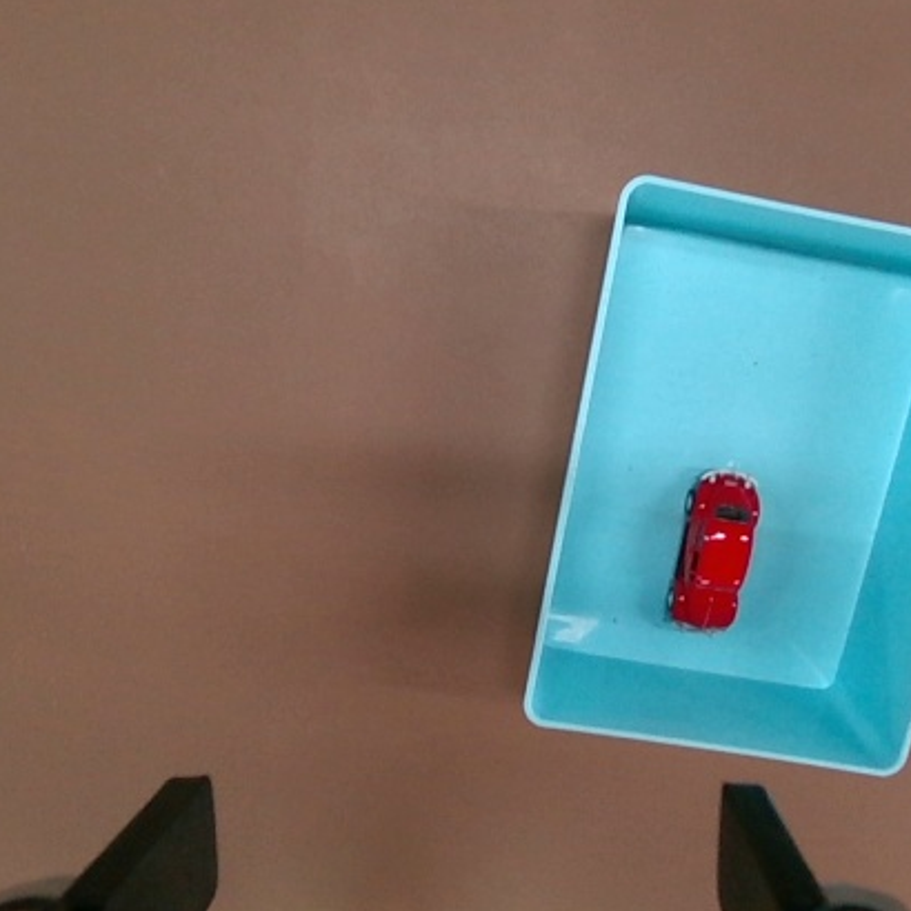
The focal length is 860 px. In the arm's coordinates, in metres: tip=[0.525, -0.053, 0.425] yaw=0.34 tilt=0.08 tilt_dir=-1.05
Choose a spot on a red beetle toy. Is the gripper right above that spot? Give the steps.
Red beetle toy: at (714, 549)
Going straight down, the gripper lands at: (500, 460)
Gap right in the image ≈ 0.138 m
Gap up in the image ≈ -0.055 m
Image right, in the arm's axes = (cos(yaw), sin(yaw)) = (cos(0.34), sin(0.34)) = (0.943, 0.333)
Image up, in the arm's axes = (-sin(yaw), cos(yaw)) = (-0.333, 0.943)
Move = gap right · image right + gap up · image up = 0.138 · (0.943, 0.333) + (-0.055) · (-0.333, 0.943) = (0.148, -0.006) m
Target = tip + move = (0.525, -0.053) + (0.148, -0.006) = (0.673, -0.059) m
Length of the move = √(0.148² + (-0.006)²) = 0.148 m
Lined up (within 0.02 m)? 0.148 ≥ 0.02, so no
